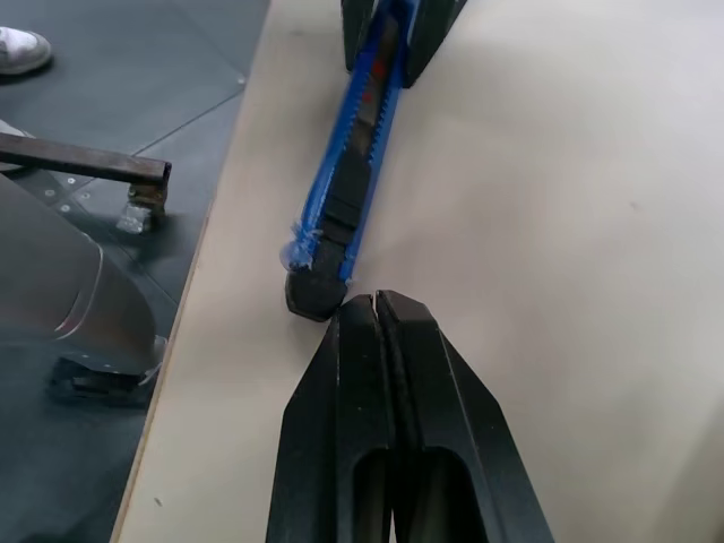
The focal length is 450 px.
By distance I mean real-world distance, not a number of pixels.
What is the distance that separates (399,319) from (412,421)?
0.020 metres

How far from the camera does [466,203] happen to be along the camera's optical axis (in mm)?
133

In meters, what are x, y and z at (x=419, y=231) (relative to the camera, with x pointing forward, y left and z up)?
(0.125, -0.019, 0.011)

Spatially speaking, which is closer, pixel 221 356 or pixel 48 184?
pixel 221 356

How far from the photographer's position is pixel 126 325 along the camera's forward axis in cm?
37.4

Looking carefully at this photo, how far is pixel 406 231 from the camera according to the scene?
0.125 meters

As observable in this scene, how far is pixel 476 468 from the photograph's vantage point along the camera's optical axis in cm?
5.6

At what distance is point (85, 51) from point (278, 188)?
968 mm

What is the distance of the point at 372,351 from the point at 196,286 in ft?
0.176

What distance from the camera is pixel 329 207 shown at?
0.109 metres

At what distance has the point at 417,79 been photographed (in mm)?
147

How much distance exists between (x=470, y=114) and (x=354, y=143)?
51mm

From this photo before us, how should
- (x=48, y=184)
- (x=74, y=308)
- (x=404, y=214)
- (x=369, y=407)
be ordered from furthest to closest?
1. (x=48, y=184)
2. (x=74, y=308)
3. (x=404, y=214)
4. (x=369, y=407)

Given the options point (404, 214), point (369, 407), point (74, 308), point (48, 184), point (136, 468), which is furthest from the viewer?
point (48, 184)

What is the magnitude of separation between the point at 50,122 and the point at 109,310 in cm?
65.8

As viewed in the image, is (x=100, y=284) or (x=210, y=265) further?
(x=100, y=284)

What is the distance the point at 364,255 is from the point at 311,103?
52 mm

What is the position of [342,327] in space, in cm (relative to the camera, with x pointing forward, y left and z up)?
(7.8, 0.2, -1.0)

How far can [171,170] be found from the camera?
0.813 metres

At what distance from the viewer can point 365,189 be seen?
0.116 meters

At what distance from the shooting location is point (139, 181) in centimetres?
72.9

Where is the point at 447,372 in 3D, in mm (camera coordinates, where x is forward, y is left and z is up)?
(67, -14, -15)

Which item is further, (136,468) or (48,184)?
(48,184)
